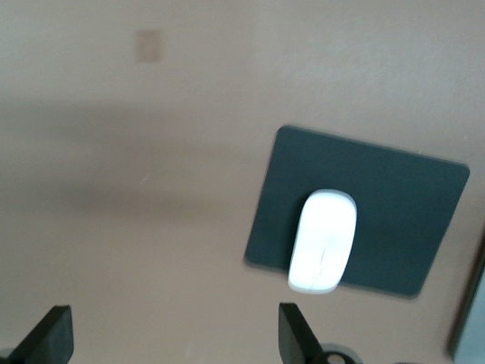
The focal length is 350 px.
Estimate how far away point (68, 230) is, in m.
0.388
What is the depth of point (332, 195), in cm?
35.9
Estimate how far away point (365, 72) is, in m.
0.338
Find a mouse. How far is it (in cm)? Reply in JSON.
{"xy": [327, 223], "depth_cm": 35.9}
